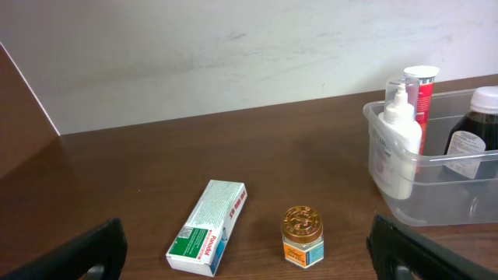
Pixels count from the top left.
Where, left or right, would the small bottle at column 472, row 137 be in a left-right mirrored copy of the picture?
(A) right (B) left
B
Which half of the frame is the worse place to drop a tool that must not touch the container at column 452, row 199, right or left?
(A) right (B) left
A
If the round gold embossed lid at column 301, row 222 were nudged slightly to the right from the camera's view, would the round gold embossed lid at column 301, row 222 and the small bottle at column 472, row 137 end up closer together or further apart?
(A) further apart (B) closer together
B
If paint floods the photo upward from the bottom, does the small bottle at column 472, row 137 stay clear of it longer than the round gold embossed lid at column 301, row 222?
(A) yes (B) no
A
